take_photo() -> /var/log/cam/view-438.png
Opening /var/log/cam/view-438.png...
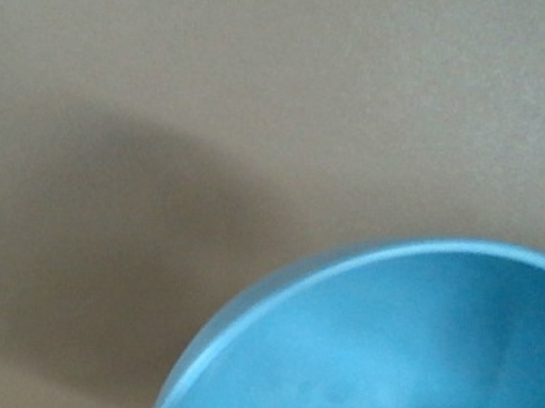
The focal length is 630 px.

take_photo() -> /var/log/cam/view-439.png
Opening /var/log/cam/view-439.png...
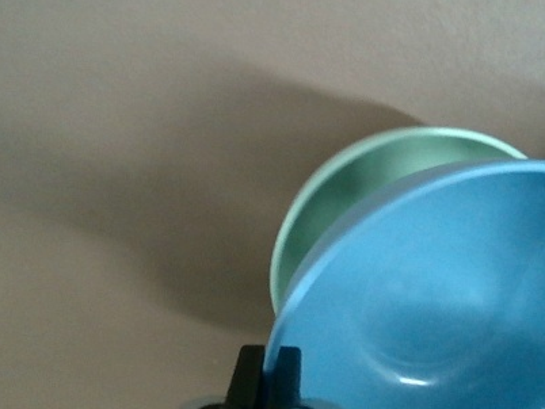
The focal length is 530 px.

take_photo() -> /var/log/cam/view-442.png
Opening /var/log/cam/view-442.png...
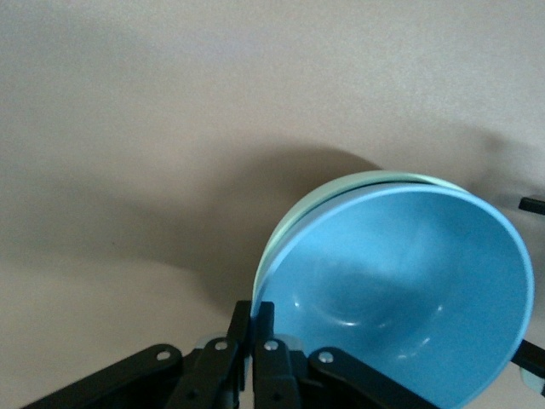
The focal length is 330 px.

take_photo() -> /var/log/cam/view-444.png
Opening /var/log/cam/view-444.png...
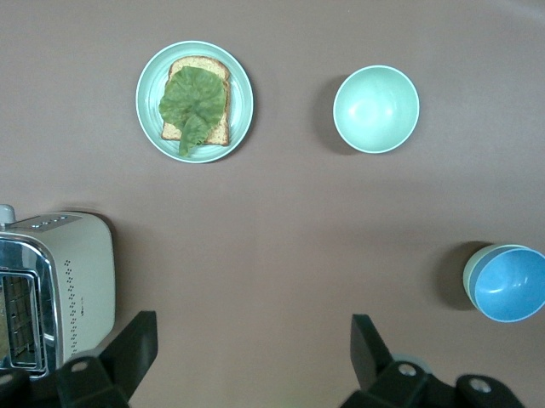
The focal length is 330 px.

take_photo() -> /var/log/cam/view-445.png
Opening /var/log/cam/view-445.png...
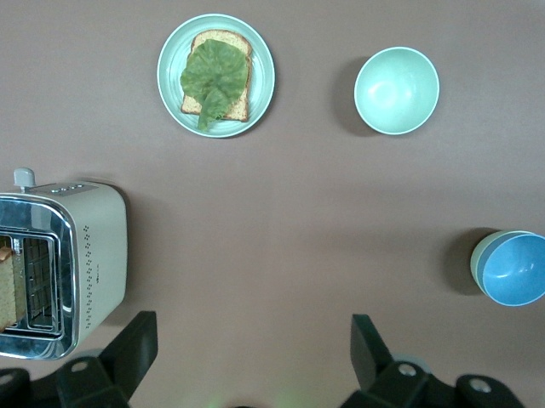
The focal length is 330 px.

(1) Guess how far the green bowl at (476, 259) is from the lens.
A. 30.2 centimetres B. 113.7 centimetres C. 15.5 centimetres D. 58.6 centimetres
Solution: D.
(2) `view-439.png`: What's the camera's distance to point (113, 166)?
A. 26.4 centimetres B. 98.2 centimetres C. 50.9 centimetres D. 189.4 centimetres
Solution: A.
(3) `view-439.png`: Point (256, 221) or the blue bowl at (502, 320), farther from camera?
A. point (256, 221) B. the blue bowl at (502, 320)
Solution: A.
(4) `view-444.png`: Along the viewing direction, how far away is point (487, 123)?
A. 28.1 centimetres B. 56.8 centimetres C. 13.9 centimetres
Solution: B.
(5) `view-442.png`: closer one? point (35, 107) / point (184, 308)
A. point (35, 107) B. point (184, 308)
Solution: A.
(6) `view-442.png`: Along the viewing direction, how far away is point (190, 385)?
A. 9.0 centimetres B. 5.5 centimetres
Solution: A.
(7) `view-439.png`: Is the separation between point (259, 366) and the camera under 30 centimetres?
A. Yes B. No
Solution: A.
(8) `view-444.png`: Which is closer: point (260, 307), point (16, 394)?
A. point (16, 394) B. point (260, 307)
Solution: A.
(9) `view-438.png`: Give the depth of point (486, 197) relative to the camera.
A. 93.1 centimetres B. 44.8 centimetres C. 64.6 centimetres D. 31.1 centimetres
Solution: D.
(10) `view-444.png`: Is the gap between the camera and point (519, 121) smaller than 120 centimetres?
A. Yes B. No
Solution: A.
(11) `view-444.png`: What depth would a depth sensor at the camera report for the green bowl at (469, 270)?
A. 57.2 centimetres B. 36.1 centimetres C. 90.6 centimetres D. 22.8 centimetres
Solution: A.
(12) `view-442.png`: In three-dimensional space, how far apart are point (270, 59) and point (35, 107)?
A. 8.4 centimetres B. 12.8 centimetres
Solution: B.
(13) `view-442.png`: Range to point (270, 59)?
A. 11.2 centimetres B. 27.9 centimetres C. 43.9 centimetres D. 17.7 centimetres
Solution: D.
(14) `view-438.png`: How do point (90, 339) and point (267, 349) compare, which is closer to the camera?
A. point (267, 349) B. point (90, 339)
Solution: A.
